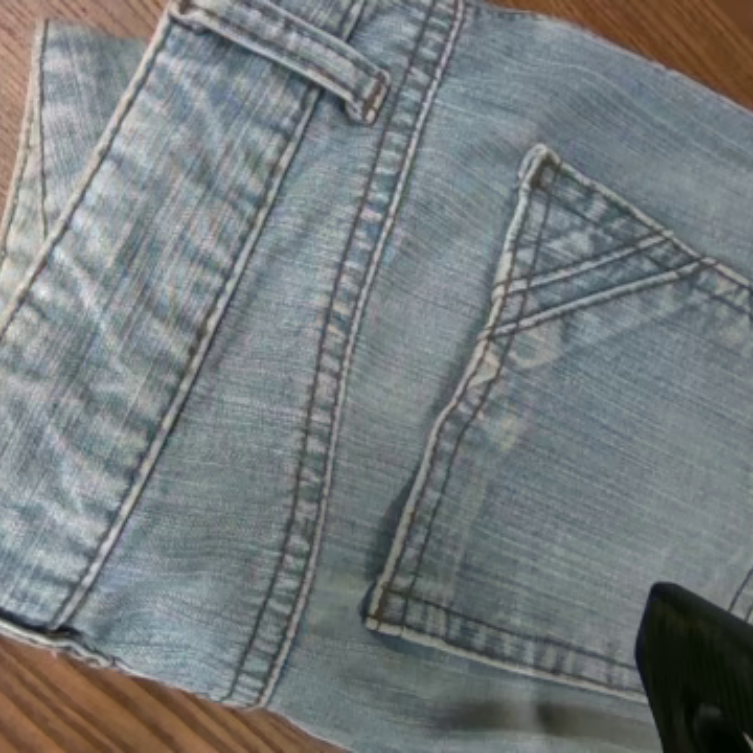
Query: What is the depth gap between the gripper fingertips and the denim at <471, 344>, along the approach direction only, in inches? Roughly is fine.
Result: 5 in
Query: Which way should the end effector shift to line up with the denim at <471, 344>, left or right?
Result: right
